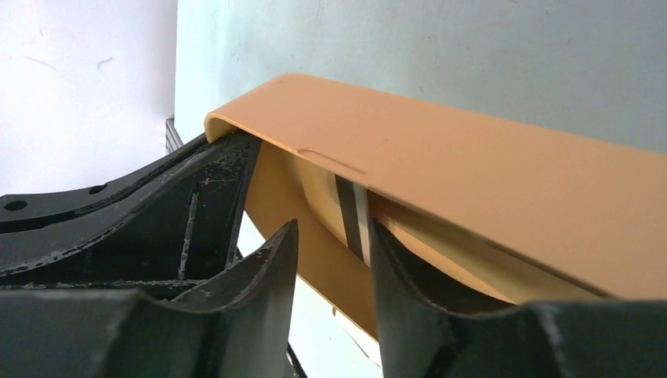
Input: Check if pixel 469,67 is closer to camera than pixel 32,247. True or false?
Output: false
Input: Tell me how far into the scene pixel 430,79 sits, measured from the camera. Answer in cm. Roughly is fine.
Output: 21 centimeters
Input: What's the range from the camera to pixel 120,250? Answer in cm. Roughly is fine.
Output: 16 centimeters
